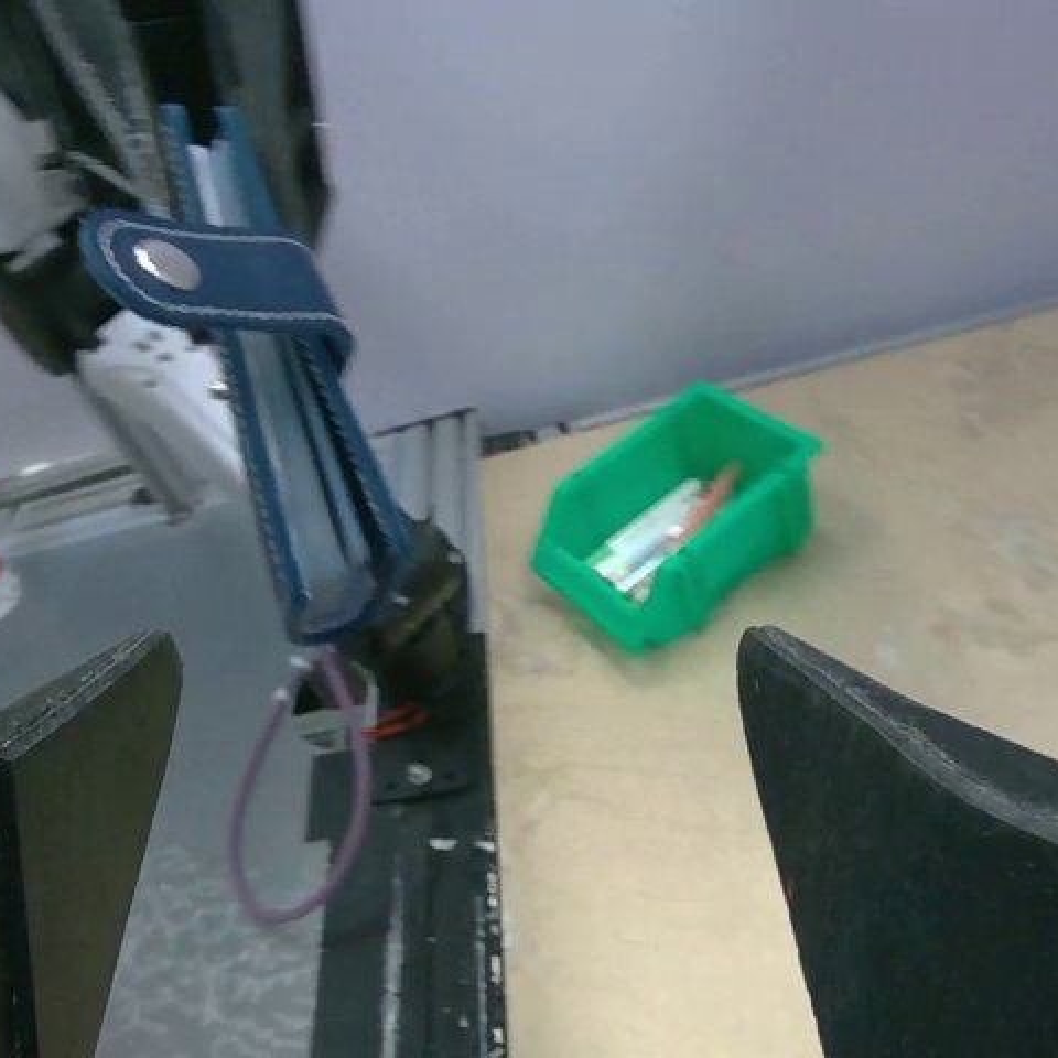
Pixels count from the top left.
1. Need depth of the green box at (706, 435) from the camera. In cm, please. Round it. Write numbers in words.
seventy centimetres
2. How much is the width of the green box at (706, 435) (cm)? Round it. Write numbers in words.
thirteen centimetres
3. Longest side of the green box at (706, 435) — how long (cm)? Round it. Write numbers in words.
nineteen centimetres
